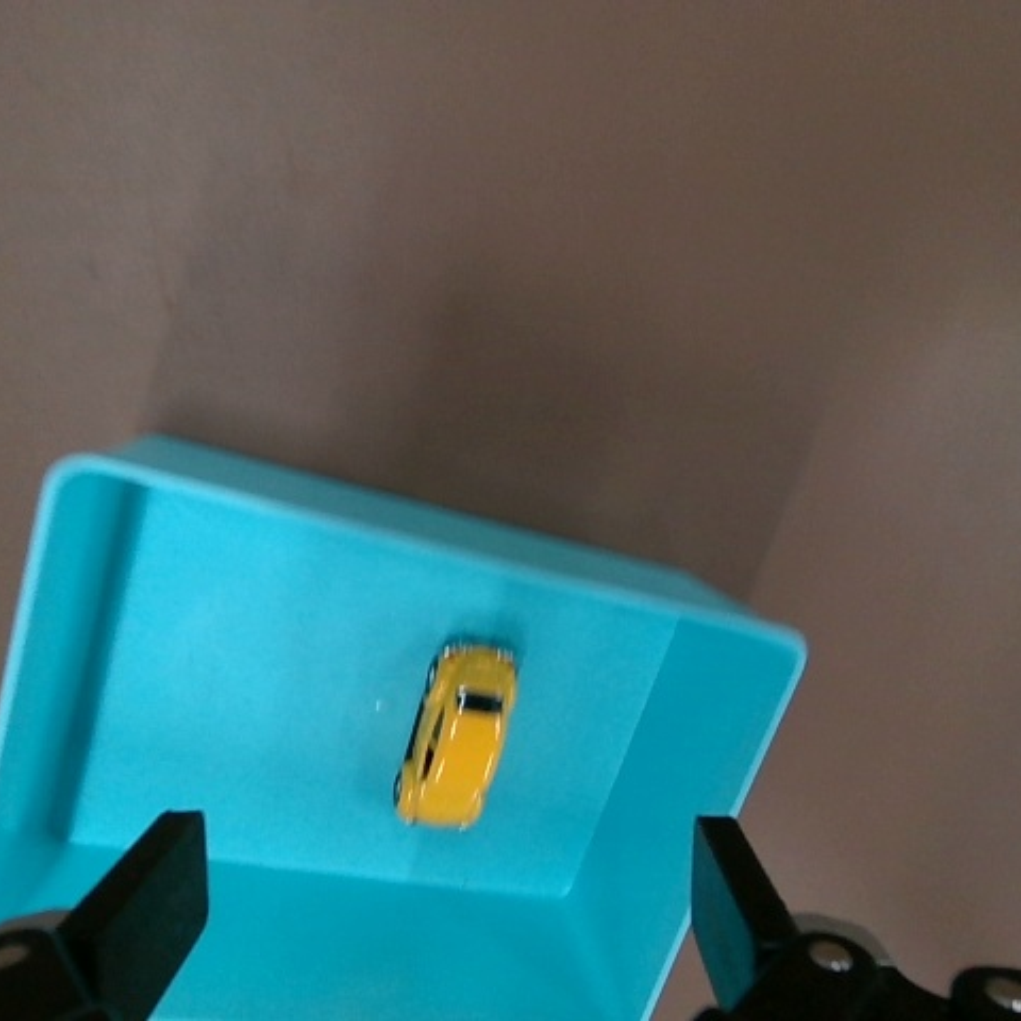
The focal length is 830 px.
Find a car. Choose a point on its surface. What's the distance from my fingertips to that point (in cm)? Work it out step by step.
Where the fingertips would meet: pixel (452, 831), depth ≈ 16.4 cm
Car: pixel (466, 703), depth ≈ 42.0 cm
Ahead = object depth − fingertip depth = 42.0 − 16.4 = 25.6 cm
Right of the fingertips ≈ -0.9 cm
Down from the fingertips ≈ 3.1 cm
Total distance = √(ahead² + right² + down²) = √(25.6² + (-0.9)² + 3.1²) = 25.8 cm
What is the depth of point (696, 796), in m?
0.41
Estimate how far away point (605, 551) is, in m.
0.45
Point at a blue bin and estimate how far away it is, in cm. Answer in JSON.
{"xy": [235, 622], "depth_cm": 40.7}
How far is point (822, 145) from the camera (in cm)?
40.8
